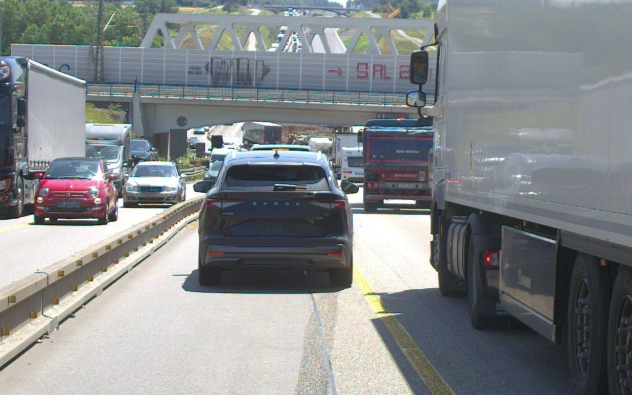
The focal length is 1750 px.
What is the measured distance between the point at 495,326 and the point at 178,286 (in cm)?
553

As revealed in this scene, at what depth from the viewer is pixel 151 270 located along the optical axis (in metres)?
23.2

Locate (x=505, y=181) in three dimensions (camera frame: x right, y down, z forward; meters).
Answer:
(1.52, -0.13, 14.09)

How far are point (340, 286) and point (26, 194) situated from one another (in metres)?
22.5

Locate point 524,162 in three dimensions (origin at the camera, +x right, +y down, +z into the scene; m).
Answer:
(1.54, -0.25, 12.99)

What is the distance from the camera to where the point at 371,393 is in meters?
11.5

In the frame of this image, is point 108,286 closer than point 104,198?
Yes

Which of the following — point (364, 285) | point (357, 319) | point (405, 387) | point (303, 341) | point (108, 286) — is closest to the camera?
point (405, 387)

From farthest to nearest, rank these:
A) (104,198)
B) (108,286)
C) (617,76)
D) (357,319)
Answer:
1. (104,198)
2. (108,286)
3. (357,319)
4. (617,76)

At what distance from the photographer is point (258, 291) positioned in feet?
65.0

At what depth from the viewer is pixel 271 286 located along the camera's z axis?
20.6 metres

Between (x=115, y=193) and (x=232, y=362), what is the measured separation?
26.5 m

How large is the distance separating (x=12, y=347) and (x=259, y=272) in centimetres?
726

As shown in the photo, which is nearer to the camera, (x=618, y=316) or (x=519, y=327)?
(x=618, y=316)

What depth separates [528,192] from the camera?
41.9ft

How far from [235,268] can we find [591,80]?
32.4 ft

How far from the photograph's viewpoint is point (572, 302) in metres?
11.1

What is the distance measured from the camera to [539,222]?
12.2m

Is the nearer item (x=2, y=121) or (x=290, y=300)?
(x=290, y=300)

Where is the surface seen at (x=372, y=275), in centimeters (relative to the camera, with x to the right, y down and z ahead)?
(73, 101, 2278)

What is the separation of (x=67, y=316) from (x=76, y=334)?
43cm

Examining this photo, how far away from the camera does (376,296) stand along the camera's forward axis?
19.5 metres

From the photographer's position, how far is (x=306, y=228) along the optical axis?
19.4 meters
